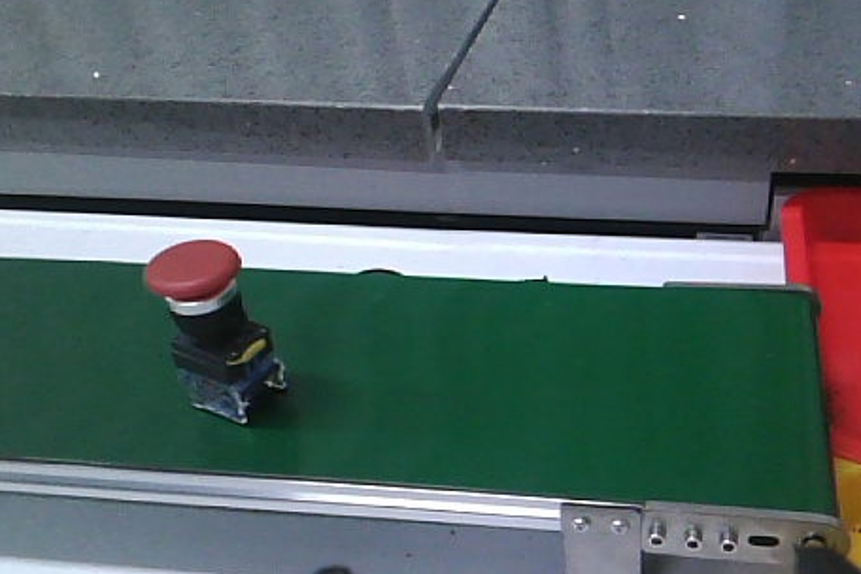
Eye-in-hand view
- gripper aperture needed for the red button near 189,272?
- About 37 mm
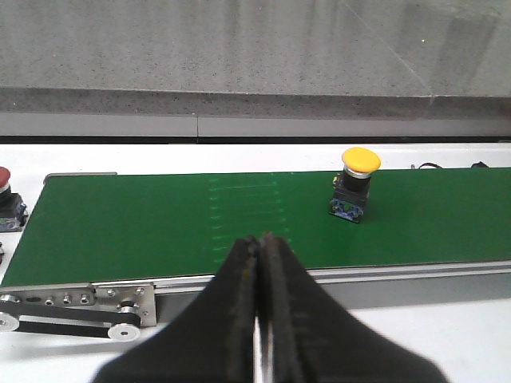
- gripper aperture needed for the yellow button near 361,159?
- About 38 mm
